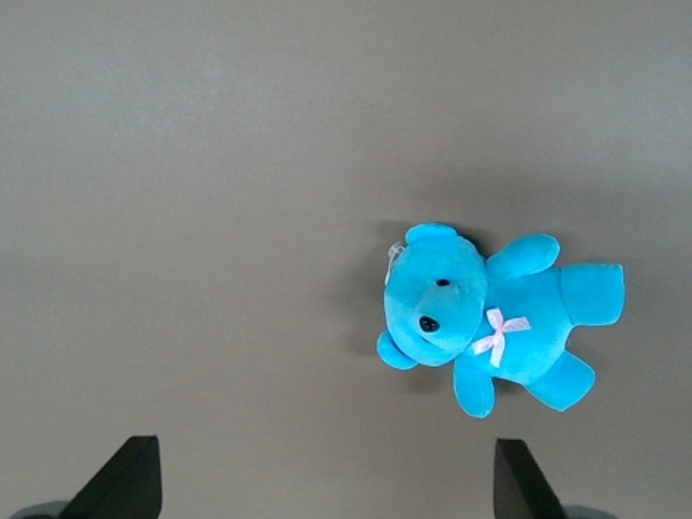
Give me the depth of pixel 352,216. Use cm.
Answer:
51.3 centimeters
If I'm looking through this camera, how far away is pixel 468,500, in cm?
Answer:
57.2 centimeters
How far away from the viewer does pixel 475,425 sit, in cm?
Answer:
56.1 centimeters
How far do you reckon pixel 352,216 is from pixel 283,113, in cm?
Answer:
10.8 centimeters
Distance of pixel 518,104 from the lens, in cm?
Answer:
48.0 centimeters
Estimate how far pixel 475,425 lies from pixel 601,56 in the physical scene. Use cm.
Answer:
35.8 centimeters
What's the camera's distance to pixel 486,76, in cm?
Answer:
47.7 centimeters
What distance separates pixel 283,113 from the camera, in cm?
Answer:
49.7 centimeters
